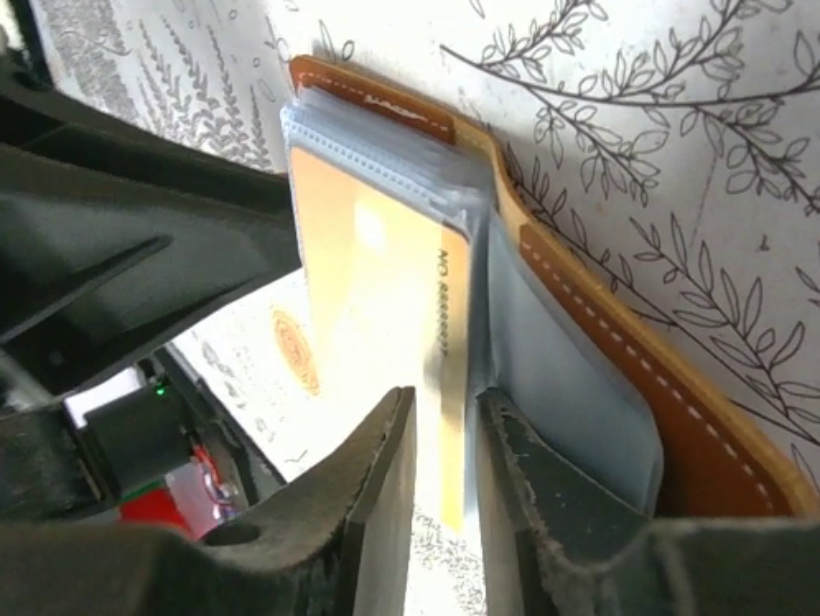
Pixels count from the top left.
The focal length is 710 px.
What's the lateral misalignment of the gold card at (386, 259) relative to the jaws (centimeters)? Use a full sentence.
To be in line with the gold card at (386, 259), the fingertips should slide 1.2 centimeters left.
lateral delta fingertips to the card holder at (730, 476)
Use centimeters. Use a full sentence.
The off-center distance of the card holder at (730, 476) from the gripper centerline is 4.1 centimeters right.
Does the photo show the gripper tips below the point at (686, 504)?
No.
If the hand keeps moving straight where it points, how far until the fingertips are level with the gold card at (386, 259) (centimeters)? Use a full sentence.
Ignoring sideways offset, the gold card at (386, 259) is ahead of the fingertips along the gripper's pointing direction by 2.0 centimeters.
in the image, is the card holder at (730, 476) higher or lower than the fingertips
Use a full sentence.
In the image, the card holder at (730, 476) appears lower than the fingertips.
